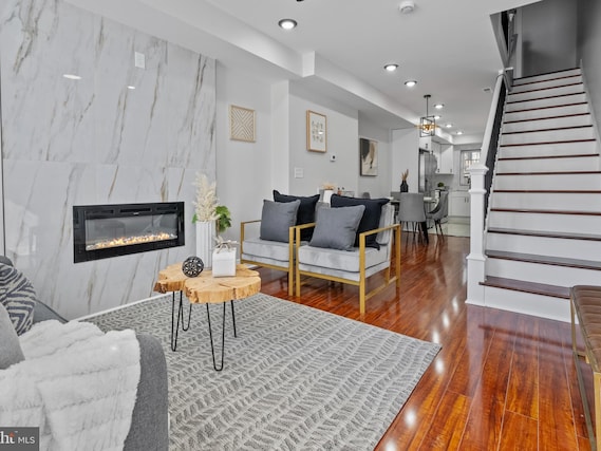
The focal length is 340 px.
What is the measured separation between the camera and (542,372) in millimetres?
2000

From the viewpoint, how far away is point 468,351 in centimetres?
226

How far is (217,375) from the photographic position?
6.45 ft

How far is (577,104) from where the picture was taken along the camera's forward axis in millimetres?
4534

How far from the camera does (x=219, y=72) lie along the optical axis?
4.07 m

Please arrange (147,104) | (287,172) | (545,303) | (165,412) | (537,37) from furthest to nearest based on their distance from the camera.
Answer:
(537,37), (287,172), (147,104), (545,303), (165,412)

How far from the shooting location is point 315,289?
143 inches

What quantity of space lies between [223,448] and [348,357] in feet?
3.21

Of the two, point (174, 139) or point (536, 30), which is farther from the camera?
point (536, 30)

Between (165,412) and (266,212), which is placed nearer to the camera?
(165,412)

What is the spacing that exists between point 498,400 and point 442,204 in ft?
17.7

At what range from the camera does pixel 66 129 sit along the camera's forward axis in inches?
108

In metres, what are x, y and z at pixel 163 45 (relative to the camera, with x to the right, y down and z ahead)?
(-1.34, -1.75, 3.37)

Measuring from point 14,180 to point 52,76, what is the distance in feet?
2.76

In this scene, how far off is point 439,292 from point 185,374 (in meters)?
2.59

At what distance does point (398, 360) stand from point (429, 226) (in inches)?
274

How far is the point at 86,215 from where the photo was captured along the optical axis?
2899 millimetres

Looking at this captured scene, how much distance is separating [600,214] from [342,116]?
151 inches

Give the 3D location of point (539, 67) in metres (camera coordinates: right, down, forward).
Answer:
(4.80, -3.18, 6.86)

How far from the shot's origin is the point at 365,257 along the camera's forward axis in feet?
10.0

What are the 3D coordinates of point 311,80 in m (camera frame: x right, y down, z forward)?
(0.14, -1.95, 4.63)

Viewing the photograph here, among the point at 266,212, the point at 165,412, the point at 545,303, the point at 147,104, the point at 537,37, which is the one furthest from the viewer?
the point at 537,37

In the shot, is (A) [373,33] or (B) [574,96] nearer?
(A) [373,33]
